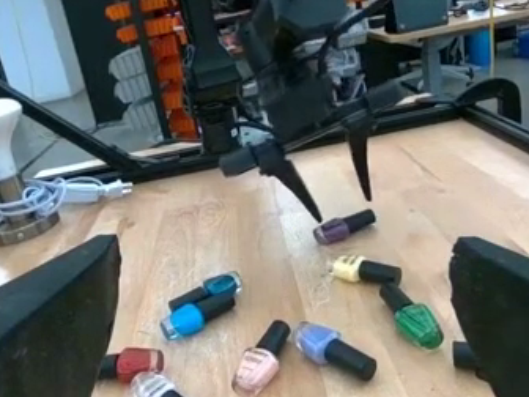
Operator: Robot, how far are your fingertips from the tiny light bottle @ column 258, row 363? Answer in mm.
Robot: 250
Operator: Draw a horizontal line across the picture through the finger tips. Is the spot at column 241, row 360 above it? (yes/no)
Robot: no
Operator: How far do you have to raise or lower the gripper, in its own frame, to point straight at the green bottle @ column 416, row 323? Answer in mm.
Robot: down by 162
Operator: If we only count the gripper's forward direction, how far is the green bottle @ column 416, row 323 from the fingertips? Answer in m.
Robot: 0.18
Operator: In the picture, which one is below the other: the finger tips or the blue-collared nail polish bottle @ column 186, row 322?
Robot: the blue-collared nail polish bottle @ column 186, row 322
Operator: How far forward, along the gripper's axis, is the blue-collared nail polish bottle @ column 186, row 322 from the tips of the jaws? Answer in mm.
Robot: 231
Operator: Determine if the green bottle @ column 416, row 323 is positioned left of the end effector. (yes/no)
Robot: no
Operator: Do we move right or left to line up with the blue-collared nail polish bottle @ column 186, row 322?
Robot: left
